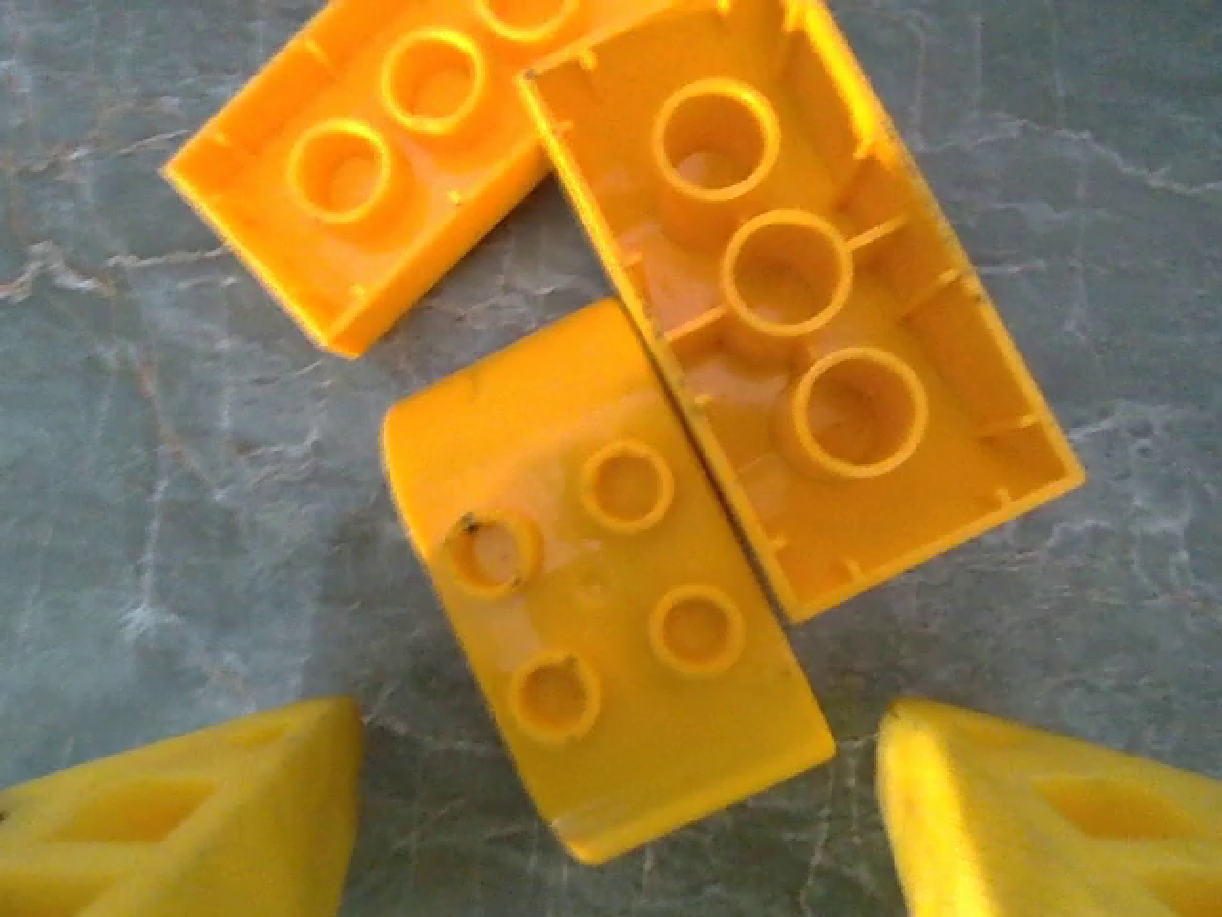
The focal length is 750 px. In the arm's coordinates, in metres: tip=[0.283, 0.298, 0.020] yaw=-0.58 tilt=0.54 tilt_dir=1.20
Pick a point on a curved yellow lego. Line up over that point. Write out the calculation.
Curved yellow lego: at (602, 593)
Spot straight below the gripper: (621, 733)
Gap right in the picture ≈ 0.000 m
Gap up in the picture ≈ 0.019 m
Picture right, in the arm's axes = (cos(yaw), sin(yaw)) = (cos(-0.58), sin(-0.58)) = (0.836, -0.548)
Picture up, in the arm's axes = (-sin(yaw), cos(yaw)) = (0.548, 0.836)
Move = gap right × picture right + gap up × picture up = 0.000 × (0.836, -0.548) + 0.019 × (0.548, 0.836) = (0.010, 0.016) m
New position = tip + move = (0.283, 0.298) + (0.010, 0.016) = (0.293, 0.314) m
Length of the move = √(0.010² + 0.016²) = 0.019 m
Lined up before moving (within 0.02 m)? 0.019 < 0.02, so yes
